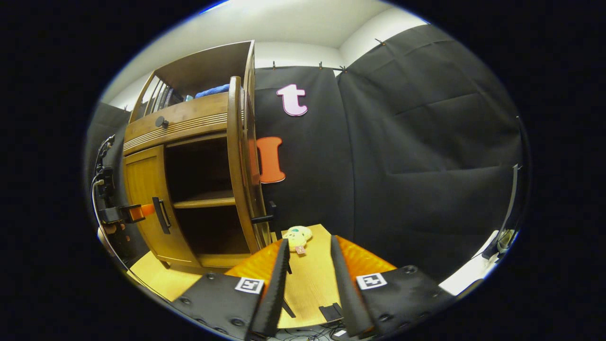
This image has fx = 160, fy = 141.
[INFO] the surface at (404, 231) z-depth: 67.1 centimeters.
[INFO] Distance (the surface at (414, 124), the surface at (403, 120)): 8.3 centimeters.
[INFO] the surface at (310, 179) camera range: 106.2 centimeters.
[INFO] the surface at (414, 124) depth from viewpoint: 60.2 centimeters.
[INFO] nearer of the surface at (375, 71) and the surface at (331, 104): The surface at (375, 71).
[INFO] the surface at (331, 104) → the surface at (404, 231) length: 114.2 centimeters.
